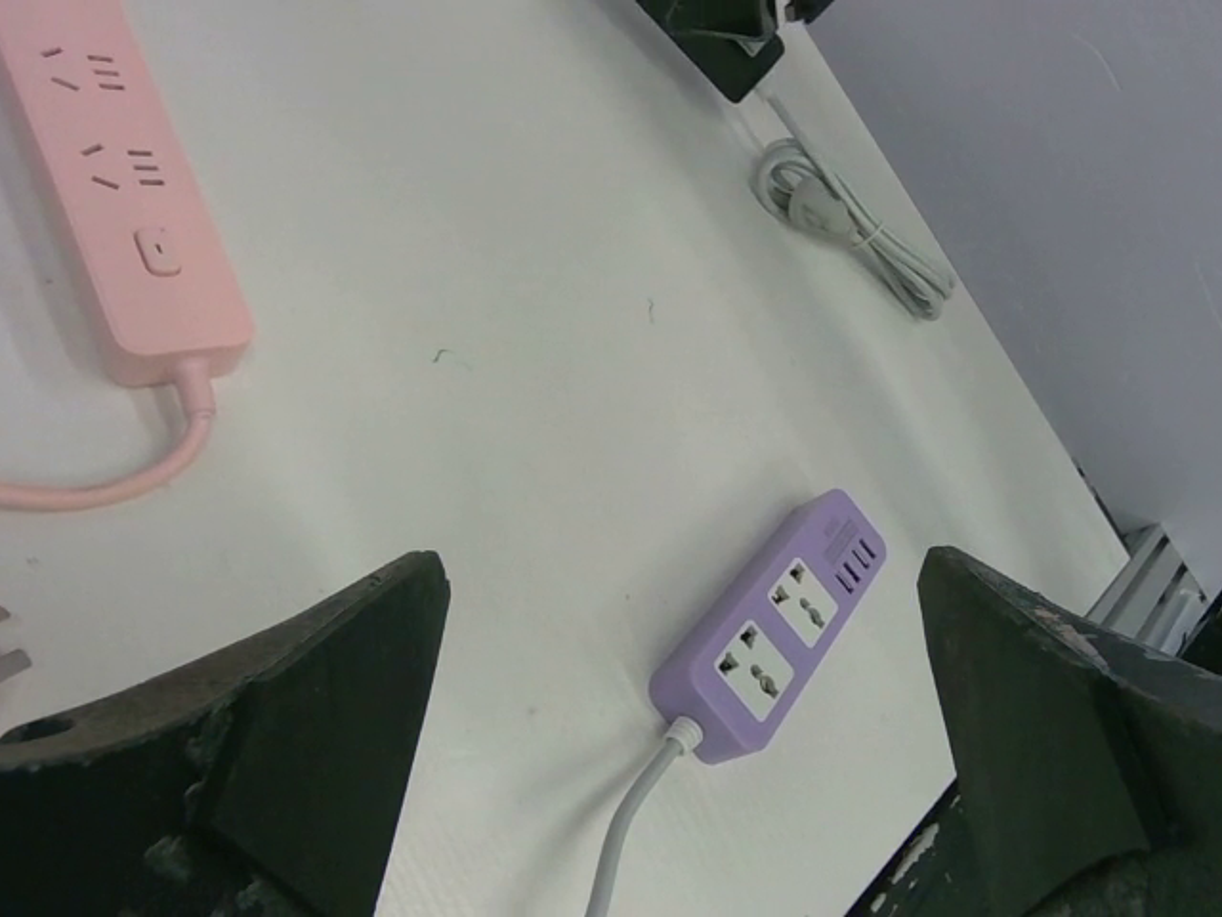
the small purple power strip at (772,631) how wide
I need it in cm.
In reality, the small purple power strip at (772,631) is 5.5 centimeters wide.
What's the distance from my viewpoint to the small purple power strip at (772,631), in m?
The camera sees the small purple power strip at (772,631) at a depth of 0.374 meters.
